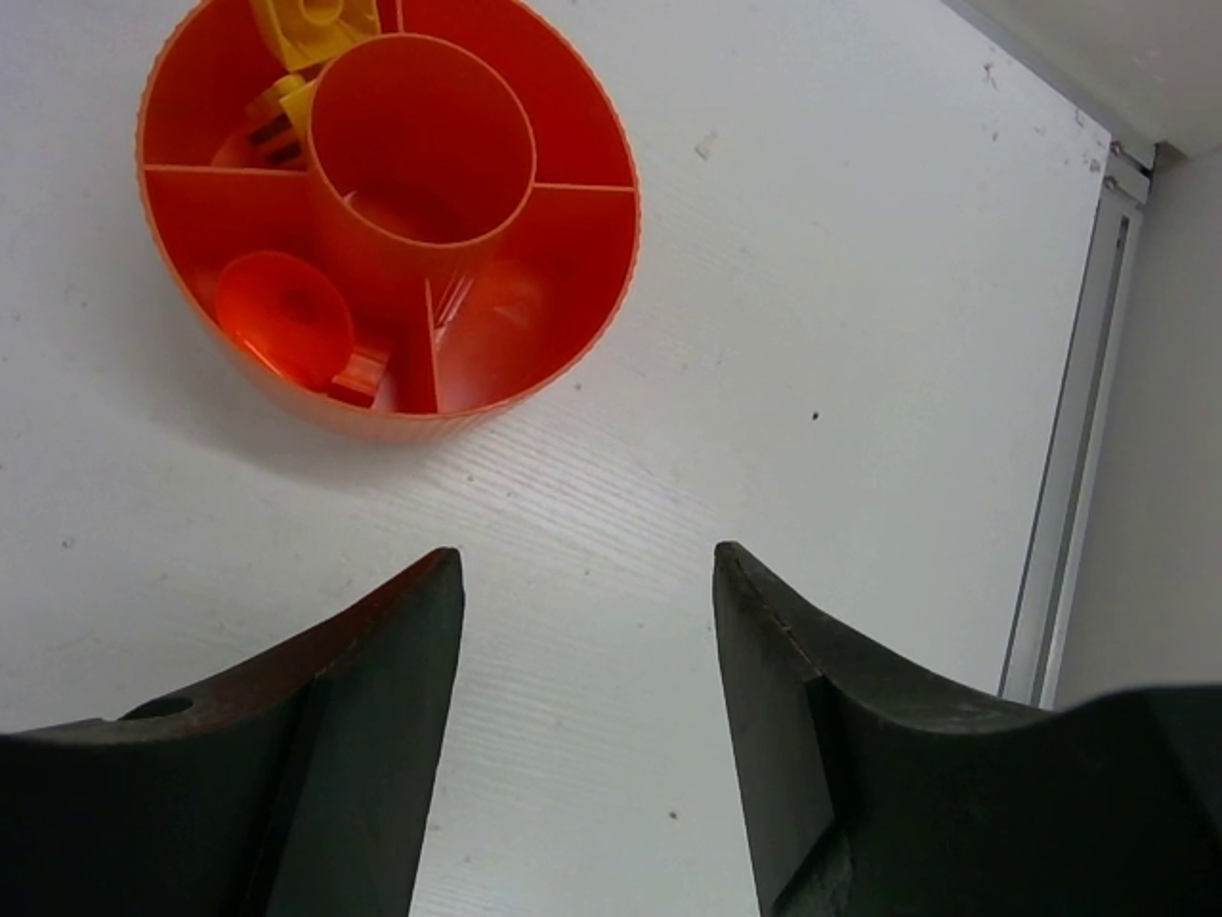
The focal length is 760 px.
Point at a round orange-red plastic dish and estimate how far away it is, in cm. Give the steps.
Location: (405, 276)
Edges: (147, 219), (638, 219)
Apparent span = 638 − 147 = 491 px
Actual span ≈ 14.5 cm
Depth = focal length × actual span / apparent span = 760 × 14.5 / 491 = 22.4 cm
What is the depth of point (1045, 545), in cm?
44.8
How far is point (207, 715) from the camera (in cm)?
7.0
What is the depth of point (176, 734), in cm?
6.0
